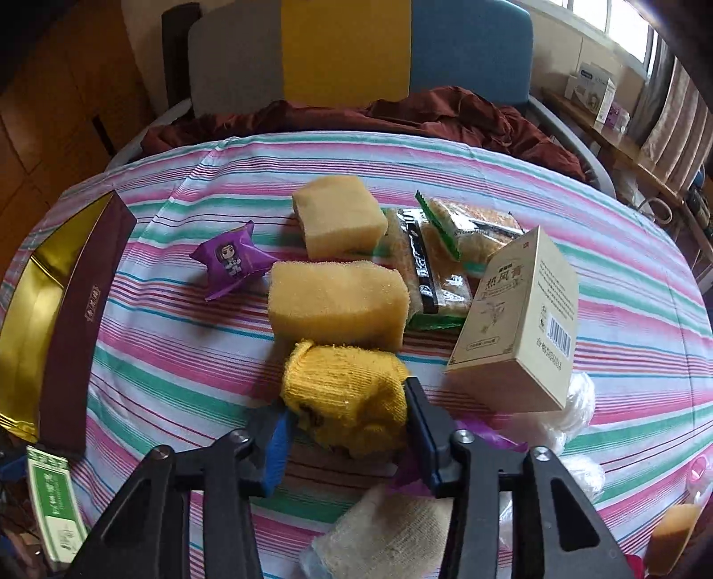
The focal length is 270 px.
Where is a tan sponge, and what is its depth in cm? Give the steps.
Pixel: (357, 302)
Opposite edges: (269, 295), (408, 309)
Apparent span = √((408 − 269)² + (309 − 295)²) = 140 px
True span ≈ 6.2 cm
Distance from the camera = focal length × true span ÷ apparent span = 270 × 6.2 ÷ 140 = 12.0 cm
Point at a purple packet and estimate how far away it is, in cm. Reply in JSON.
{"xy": [231, 258], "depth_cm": 16.2}
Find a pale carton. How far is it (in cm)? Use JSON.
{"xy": [513, 354], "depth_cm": 9.6}
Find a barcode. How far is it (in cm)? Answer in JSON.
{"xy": [560, 338], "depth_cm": 10.9}
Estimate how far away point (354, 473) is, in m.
0.128
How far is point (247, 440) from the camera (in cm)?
7.4
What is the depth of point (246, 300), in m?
0.181
